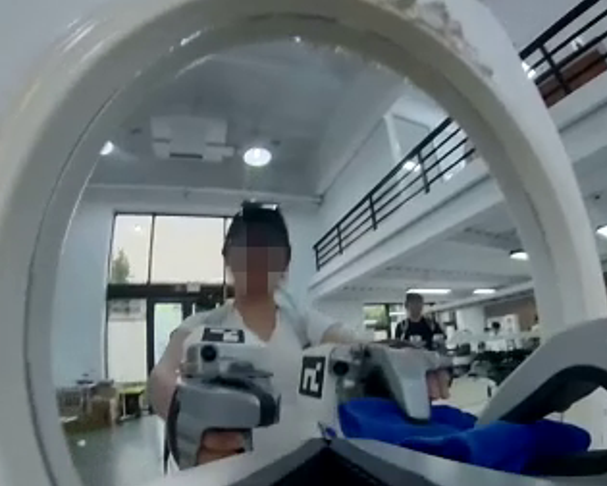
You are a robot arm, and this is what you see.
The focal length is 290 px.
The cloth at column 475, row 434 appears at a camera distance of 10.2 cm.
Going straight from pixel column 494, row 207 to the cloth at column 475, row 434 covers 298.2 cm.
The estimated depth of pixel column 490, row 101 from the camera is 28.3 cm.
Measured from the camera, pixel column 342, row 351 is 29.9 cm away.
In the depth comparison of pixel column 255, row 29 and pixel column 340, row 446, the closer one is pixel column 340, row 446.
Seen from the camera, pixel column 187, row 450 lies at a depth of 19.9 cm.
